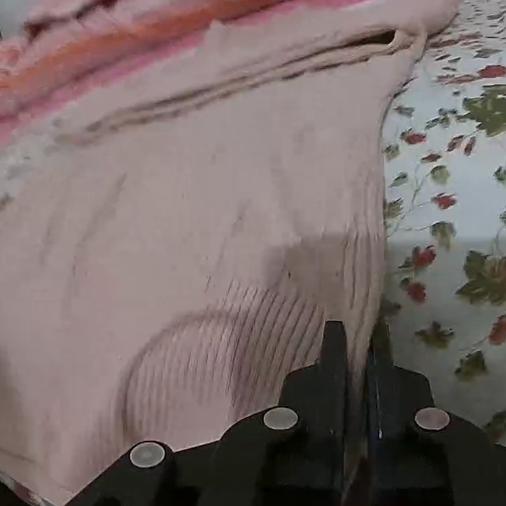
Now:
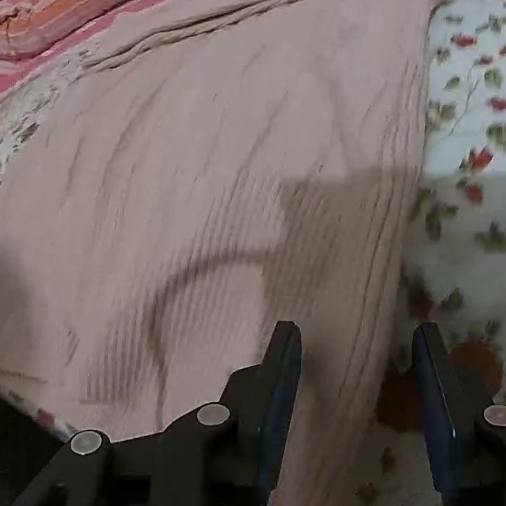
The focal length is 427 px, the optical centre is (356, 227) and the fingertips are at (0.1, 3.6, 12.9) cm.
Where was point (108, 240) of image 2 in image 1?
[77, 327]
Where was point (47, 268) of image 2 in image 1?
[21, 345]
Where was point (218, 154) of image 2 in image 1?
[184, 243]
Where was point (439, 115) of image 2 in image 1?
[386, 212]
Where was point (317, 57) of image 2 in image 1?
[276, 148]
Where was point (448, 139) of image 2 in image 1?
[394, 236]
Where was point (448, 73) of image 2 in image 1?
[396, 171]
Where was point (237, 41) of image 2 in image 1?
[202, 125]
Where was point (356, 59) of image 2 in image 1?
[312, 152]
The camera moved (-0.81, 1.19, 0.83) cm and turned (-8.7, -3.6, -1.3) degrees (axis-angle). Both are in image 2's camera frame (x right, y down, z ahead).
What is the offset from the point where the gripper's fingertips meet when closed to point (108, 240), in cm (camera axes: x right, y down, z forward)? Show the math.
In image 1: (77, 327)
Lens distortion: too large to triangulate
Depth by eye ≈ 17.4 cm
Right of the camera ≈ -11.5 cm
Down from the camera ≈ 0.6 cm
Offset = (right, down, depth) − fingertips = (-11.5, 0.6, 17.4) − (0.1, 3.6, 12.9) = (-11.6, -3.0, 4.5) cm
Would closing now pinch that exact spot? no
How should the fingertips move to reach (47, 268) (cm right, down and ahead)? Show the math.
In image 1: (21, 345)
Lens distortion: too large to triangulate
Depth by eye ≈ 18.3 cm
Right of the camera ≈ -16.4 cm
Down from the camera ≈ 2.2 cm
Offset = (right, down, depth) − fingertips = (-16.4, 2.2, 18.3) − (0.1, 3.6, 12.9) = (-16.5, -1.4, 5.4) cm
Would closing now pinch that exact spot? no
